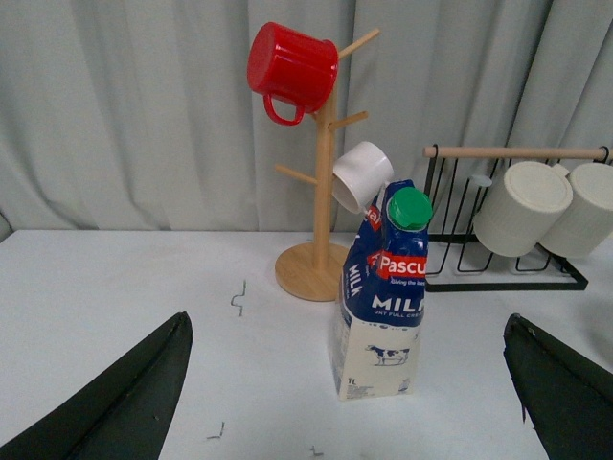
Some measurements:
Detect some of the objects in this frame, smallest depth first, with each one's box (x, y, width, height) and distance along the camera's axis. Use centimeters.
1. blue milk carton: [329, 180, 103, 221], 32.2 cm
2. red mug: [247, 22, 91, 104], 35.1 cm
3. white cup: [474, 161, 99, 96], 41.9 cm
4. white cup: [539, 163, 74, 95], 43.6 cm
5. white cup: [332, 142, 62, 72], 46.4 cm
6. wooden mug tree: [275, 29, 105, 272], 52.3 cm
7. black dish rack: [423, 145, 188, 147], 56.8 cm

